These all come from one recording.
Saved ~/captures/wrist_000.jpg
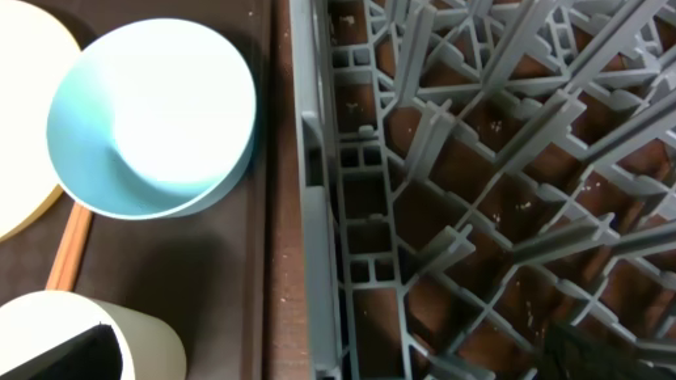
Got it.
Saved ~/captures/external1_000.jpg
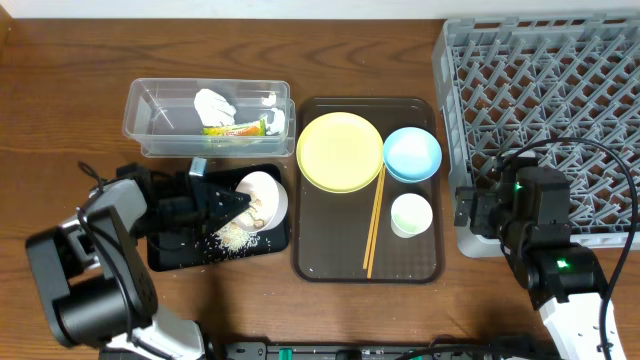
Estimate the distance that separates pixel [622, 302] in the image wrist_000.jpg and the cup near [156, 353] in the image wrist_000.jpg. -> Approx. 246 mm.
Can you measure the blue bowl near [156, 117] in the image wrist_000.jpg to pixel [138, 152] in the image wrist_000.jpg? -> Approx. 26 mm.
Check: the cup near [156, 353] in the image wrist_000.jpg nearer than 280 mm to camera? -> Yes.
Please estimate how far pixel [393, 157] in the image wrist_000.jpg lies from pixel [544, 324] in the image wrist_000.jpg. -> Approx. 124 mm.
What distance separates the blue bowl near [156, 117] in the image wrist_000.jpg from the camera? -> Approx. 276 mm.
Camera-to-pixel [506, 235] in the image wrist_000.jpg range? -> Approx. 248 mm.
